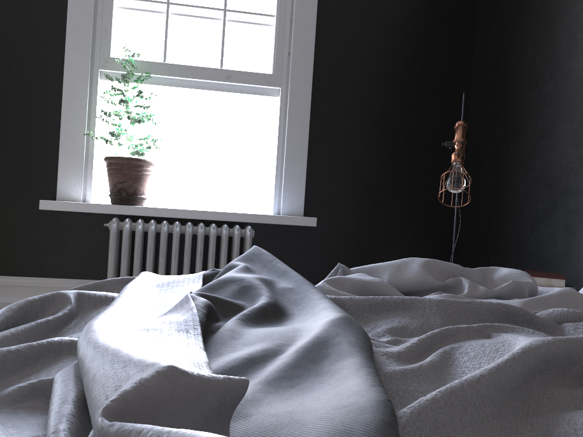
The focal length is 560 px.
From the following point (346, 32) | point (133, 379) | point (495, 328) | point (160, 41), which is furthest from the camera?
point (346, 32)

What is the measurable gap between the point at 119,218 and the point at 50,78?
1.16 meters

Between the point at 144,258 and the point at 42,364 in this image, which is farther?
the point at 144,258

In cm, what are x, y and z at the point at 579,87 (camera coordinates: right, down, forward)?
(173, -79, 343)

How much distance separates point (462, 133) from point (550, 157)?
726 millimetres

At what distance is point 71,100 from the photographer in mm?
4104

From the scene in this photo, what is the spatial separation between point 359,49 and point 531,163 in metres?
1.65

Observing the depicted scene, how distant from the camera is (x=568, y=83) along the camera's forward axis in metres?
3.53

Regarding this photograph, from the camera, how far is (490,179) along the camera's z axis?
4.37 m

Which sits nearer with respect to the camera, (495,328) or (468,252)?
(495,328)

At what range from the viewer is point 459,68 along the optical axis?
4760 millimetres

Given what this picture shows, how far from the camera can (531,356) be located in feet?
3.10

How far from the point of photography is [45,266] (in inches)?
166

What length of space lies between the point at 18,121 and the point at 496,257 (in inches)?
145

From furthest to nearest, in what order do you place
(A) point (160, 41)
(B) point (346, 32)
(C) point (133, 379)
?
(B) point (346, 32) > (A) point (160, 41) > (C) point (133, 379)

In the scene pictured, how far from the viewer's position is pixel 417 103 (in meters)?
4.70

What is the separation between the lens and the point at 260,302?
4.11 ft

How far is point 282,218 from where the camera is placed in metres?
4.23

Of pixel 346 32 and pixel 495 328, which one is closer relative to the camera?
pixel 495 328

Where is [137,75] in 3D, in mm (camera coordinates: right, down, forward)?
(-1160, -1080, 4258)

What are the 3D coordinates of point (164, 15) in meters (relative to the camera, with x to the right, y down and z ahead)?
(-0.96, -1.53, 4.26)

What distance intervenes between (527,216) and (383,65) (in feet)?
5.57

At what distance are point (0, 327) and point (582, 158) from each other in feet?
10.6
